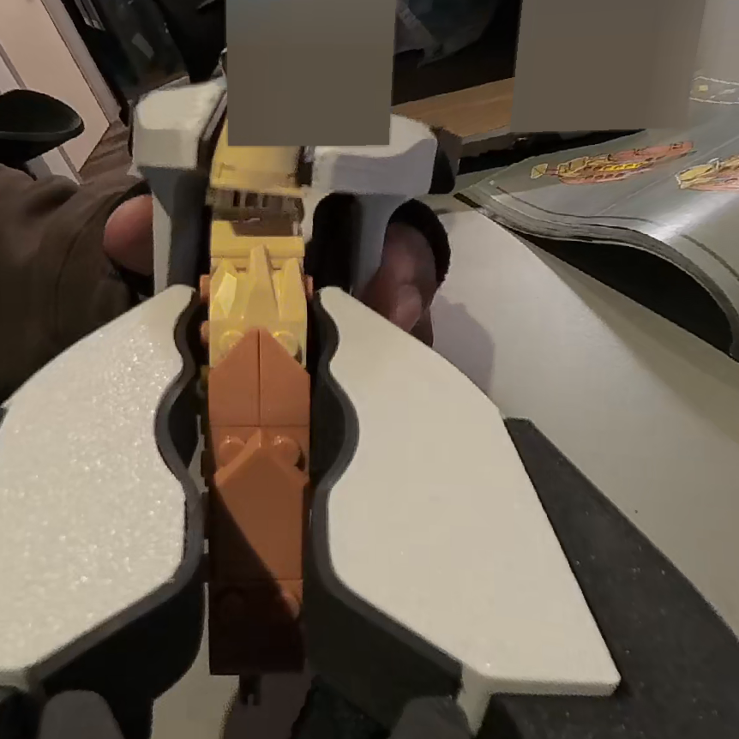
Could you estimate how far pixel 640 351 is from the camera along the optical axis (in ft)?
0.82

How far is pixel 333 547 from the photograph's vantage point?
77 millimetres

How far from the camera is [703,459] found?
0.21 m

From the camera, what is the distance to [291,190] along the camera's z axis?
0.364 feet

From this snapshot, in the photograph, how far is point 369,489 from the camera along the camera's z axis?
0.09 metres
